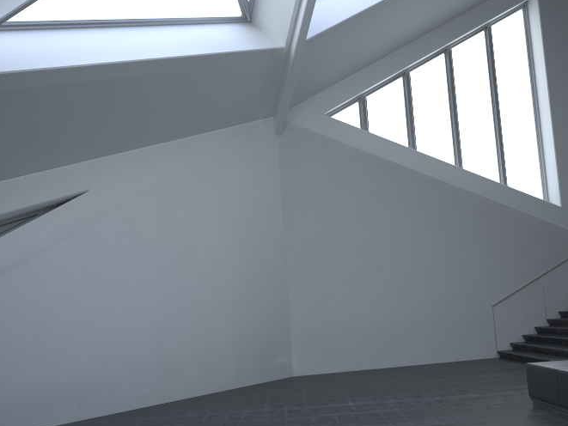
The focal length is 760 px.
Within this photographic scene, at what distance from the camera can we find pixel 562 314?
1910 centimetres

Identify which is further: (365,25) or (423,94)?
(423,94)

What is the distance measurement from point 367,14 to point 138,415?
1011cm

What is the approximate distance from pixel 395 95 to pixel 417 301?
534 centimetres

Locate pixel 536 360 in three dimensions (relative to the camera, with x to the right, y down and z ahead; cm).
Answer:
(526, 307, 1576)

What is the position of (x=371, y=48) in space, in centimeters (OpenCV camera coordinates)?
(211, -396, 1830)

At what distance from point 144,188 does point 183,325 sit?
2.64 m

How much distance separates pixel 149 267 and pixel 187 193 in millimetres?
1853

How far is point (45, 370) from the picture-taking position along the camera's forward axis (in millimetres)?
11322

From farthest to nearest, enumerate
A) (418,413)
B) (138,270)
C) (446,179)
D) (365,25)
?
(446,179) > (365,25) > (138,270) > (418,413)

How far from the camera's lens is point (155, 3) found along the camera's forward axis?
531 inches

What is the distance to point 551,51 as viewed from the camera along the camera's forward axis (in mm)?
20392

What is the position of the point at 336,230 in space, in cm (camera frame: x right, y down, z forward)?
(124, 42, 1794)

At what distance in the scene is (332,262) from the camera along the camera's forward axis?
1780cm

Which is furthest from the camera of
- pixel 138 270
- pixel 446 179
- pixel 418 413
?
pixel 446 179

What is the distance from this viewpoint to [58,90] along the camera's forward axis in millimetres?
11134

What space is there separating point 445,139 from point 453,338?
203 inches

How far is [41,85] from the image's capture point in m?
10.8

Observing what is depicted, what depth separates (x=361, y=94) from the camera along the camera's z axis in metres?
19.2

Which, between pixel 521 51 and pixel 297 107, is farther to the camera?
pixel 521 51

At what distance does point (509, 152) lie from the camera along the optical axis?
2029 cm

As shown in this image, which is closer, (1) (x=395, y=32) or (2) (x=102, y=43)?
(2) (x=102, y=43)

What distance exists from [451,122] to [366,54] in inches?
125
